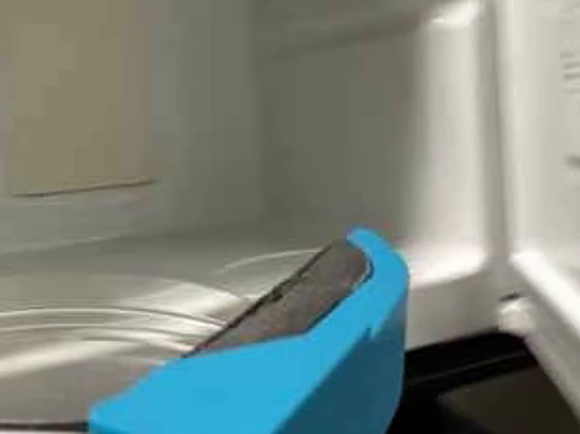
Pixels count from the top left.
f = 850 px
**Which is further into the scene, pixel [46, 25] or pixel [419, 36]?**
Pixel [46, 25].

**Based on this photo, what's the distance between pixel [313, 90] and pixel [550, 351]?**
0.269 metres.

**What's the depth of pixel [489, 268] in this frame?**
0.426 metres.

**I'm wondering how far pixel [489, 268] is from pixel [419, 36].**
0.129 metres.

